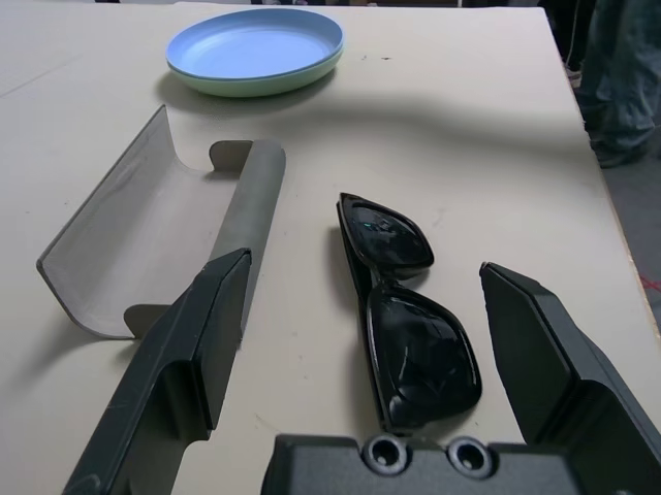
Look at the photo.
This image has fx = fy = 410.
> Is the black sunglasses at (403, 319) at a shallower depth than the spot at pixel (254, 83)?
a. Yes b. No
a.
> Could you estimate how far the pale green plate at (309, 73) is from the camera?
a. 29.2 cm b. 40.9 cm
b.
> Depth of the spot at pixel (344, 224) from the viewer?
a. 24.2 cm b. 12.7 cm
a.
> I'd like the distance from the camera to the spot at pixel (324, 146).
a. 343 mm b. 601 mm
a.
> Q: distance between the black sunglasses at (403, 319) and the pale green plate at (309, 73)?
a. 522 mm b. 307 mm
b.
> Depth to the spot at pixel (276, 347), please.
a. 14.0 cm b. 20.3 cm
b.
